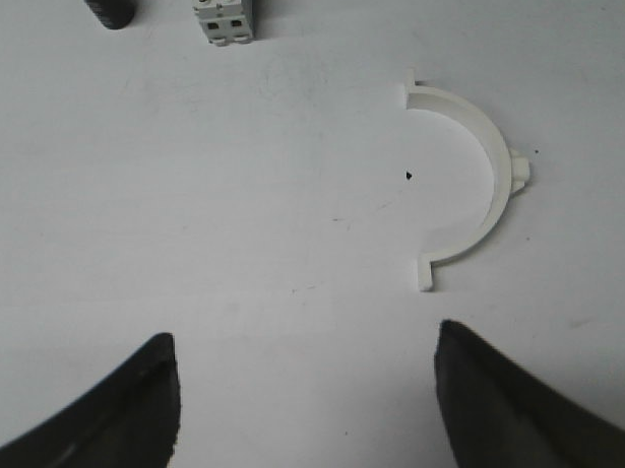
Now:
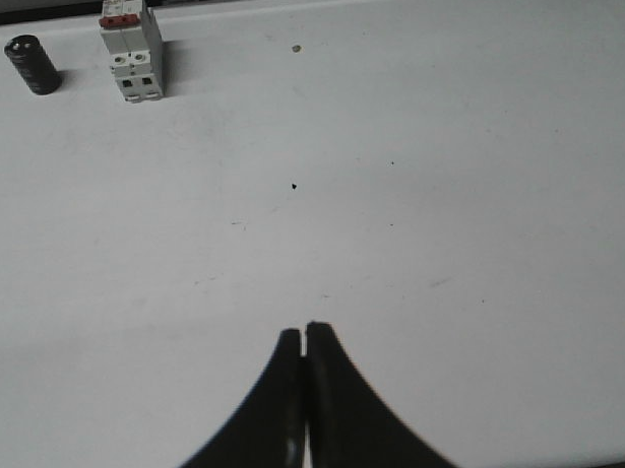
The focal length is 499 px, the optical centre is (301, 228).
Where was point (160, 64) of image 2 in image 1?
[250, 0]
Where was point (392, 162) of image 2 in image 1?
[536, 152]
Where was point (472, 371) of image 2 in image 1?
hidden
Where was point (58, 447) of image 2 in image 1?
hidden
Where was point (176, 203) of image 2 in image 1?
[269, 187]
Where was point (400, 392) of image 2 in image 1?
hidden
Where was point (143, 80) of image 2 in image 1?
[232, 23]
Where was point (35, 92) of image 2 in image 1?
[105, 26]
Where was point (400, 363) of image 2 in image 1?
hidden
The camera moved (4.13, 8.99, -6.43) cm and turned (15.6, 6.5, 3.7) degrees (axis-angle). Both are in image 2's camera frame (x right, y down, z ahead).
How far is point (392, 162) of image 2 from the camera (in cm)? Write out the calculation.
Same point in image 1: (536, 152)
Lens distortion: small
With the camera's turn undone = (536, 152) rotated by (-15.6, -6.5, -3.7) degrees = (468, 277)
Disparity in y = 277 − 162 = 115 px
Pixels from centre = 277 − 228 = 49 px
Depth = (focal length × move down − pixels from centre × move ahead) / disparity = (499 × 8.99 − 49 × (-6.43)) / 115 = (4486.01 − (-315.07)) / 115 = 4801.08 / 115 = 41.7 cm
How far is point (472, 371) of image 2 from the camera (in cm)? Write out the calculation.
Same point in image 1: hidden, so can't triangulate
Depth ≈ 32.9 cm
